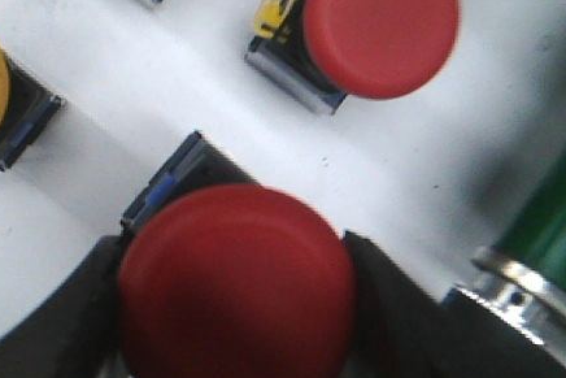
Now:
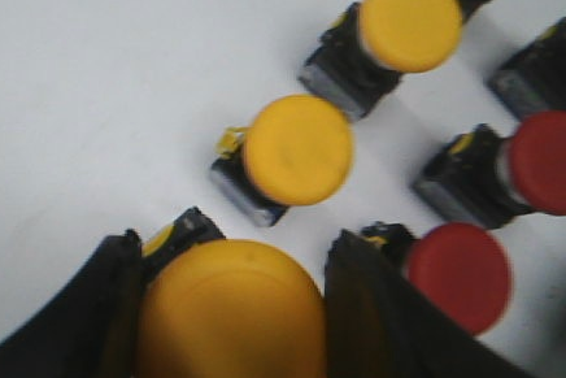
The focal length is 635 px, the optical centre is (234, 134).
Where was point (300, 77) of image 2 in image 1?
out of view
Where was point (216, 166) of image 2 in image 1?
out of view
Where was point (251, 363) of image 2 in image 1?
moved
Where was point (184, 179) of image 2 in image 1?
out of view
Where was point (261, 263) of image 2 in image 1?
moved
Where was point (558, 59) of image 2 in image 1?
out of view
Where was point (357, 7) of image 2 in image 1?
out of view
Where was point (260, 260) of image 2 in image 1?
moved
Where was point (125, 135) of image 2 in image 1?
out of view
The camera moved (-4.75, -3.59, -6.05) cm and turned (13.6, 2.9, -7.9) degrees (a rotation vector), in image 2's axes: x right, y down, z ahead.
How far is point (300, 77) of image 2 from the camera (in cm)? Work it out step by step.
Match in image 1: out of view, so can't triangulate
Estimated depth ≈ 29.4 cm
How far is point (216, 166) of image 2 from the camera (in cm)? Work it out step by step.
Match in image 1: out of view, so can't triangulate
Estimated depth ≈ 25.9 cm
